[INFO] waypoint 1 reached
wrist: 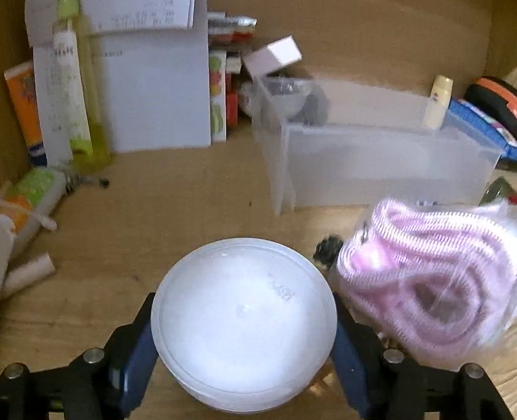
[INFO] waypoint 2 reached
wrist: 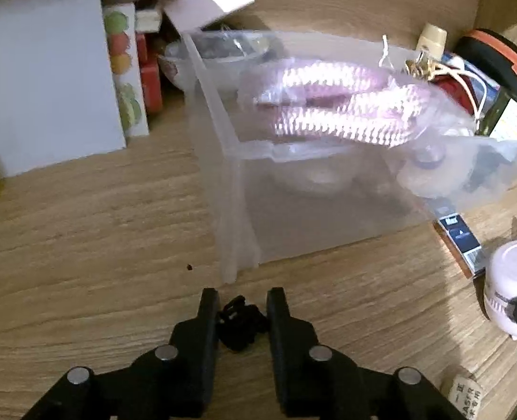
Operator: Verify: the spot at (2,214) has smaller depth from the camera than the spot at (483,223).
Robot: Yes
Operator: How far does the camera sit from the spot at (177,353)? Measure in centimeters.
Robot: 7.5
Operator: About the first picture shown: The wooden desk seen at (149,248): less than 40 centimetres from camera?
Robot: Yes
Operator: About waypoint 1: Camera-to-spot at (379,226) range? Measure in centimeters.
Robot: 16.5
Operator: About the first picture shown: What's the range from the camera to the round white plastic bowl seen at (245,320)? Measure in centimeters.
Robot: 9.2
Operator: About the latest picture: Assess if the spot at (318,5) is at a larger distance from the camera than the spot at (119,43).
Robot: Yes
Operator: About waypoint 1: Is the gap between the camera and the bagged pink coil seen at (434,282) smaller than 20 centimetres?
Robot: Yes
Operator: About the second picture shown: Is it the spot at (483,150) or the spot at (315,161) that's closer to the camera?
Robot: spot at (315,161)
